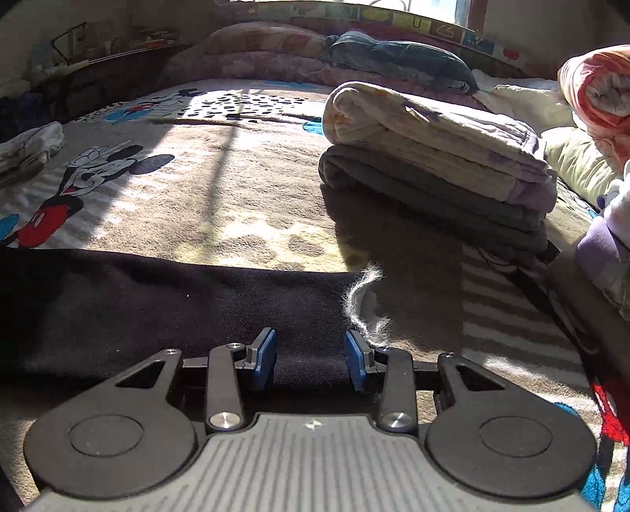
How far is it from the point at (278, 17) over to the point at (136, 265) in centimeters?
161.0 cm.
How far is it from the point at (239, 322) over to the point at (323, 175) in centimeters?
19.2 cm.
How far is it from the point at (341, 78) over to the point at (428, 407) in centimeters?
107.2 cm.
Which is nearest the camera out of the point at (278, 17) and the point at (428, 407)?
The point at (428, 407).
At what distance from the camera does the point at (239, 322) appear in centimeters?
16.9 cm.
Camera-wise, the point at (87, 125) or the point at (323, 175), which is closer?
The point at (323, 175).
